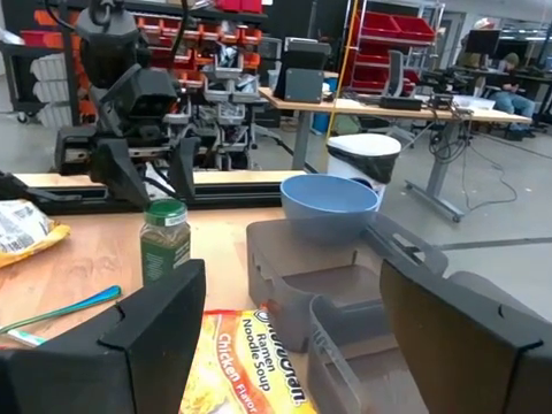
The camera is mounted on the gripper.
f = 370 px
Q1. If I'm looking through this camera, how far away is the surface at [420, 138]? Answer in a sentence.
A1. Seen from the camera, the surface at [420, 138] lies at a depth of 463 centimeters.

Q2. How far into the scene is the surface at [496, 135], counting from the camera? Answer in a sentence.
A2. The distance from the camera to the surface at [496, 135] is 547 centimeters.

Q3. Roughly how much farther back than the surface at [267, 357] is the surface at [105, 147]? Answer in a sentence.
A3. Along the optical axis, the surface at [105, 147] lies beyond the surface at [267, 357] by 5 centimeters.

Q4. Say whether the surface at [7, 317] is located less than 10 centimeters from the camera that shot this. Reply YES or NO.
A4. NO

